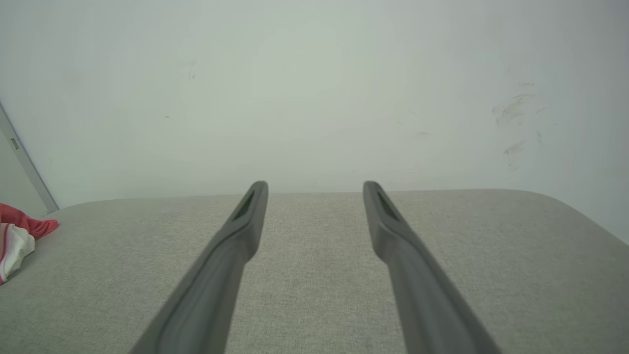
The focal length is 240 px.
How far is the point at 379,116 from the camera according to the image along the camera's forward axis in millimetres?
556

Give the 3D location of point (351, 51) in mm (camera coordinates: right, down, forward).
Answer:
(82, -263, 513)

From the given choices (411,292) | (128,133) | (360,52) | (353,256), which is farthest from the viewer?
(128,133)

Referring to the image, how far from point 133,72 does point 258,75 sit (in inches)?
13.13

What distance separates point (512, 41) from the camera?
0.460 m

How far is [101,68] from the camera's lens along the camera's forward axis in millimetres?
606

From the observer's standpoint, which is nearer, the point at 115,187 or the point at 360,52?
the point at 360,52

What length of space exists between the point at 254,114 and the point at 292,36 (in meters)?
0.198

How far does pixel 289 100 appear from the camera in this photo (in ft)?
1.870

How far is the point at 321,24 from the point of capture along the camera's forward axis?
501mm

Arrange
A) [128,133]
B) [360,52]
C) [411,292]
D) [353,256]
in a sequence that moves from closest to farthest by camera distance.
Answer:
[411,292]
[353,256]
[360,52]
[128,133]

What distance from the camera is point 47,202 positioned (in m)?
0.814

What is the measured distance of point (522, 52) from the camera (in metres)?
0.465

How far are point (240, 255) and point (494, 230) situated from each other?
368 mm

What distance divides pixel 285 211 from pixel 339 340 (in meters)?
0.234

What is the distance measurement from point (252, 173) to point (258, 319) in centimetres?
46.5

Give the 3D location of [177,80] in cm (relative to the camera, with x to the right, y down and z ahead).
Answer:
(-33.8, -23.4, 59.0)

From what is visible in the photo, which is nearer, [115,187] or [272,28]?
[272,28]

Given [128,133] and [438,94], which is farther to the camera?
[128,133]

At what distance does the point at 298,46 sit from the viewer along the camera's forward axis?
52.3cm

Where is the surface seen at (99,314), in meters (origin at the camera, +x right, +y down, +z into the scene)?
(-0.236, 0.155, 0.252)

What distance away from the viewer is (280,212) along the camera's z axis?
413mm

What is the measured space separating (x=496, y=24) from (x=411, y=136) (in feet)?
0.877
